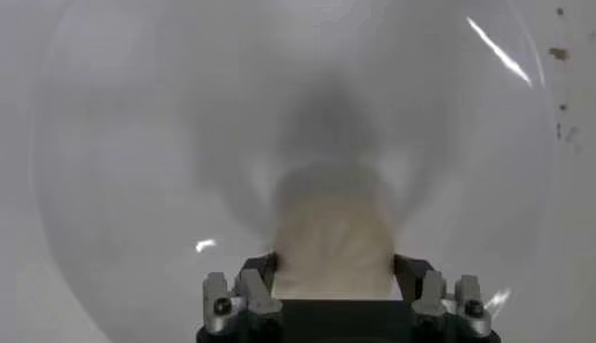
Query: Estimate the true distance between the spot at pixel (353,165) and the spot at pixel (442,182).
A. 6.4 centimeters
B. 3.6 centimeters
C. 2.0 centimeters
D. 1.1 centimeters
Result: A
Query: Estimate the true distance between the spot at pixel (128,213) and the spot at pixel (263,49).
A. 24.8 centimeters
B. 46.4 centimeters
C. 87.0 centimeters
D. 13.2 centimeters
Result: D
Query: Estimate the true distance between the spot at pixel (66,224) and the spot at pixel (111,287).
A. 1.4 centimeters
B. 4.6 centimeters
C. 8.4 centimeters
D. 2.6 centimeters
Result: B
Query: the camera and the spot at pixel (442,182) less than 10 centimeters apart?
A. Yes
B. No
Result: B
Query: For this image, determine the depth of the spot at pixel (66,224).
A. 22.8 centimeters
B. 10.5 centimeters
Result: A
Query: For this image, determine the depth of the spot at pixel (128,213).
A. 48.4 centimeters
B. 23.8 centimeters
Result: B
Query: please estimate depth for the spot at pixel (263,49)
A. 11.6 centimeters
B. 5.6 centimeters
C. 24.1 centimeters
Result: C
